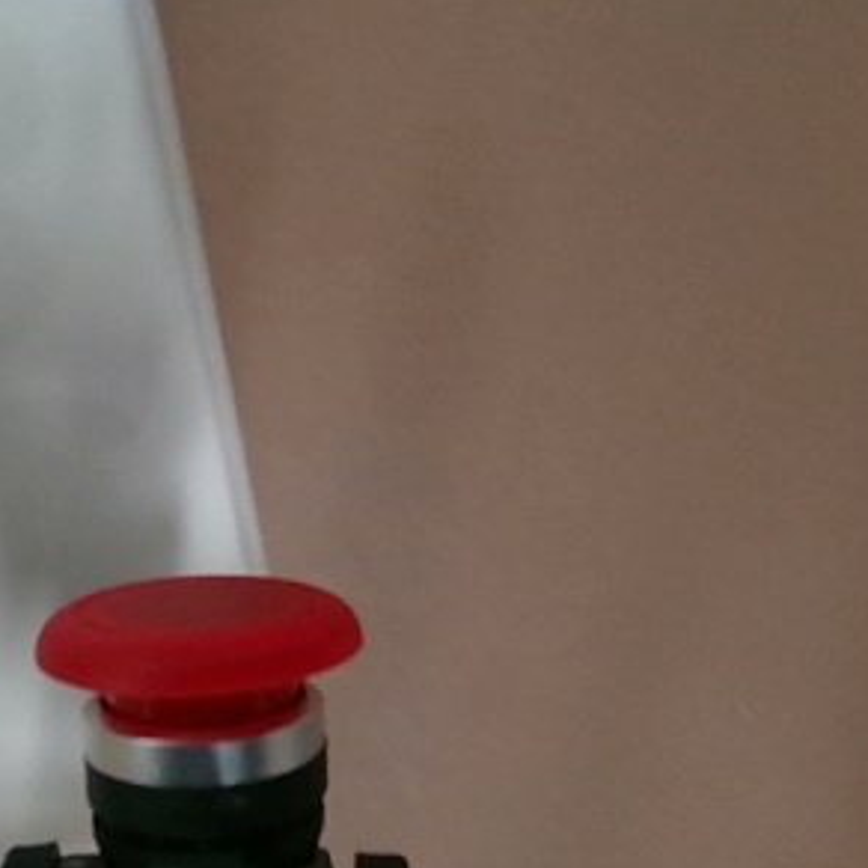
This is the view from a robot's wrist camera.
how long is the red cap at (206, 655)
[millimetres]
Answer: 38 millimetres
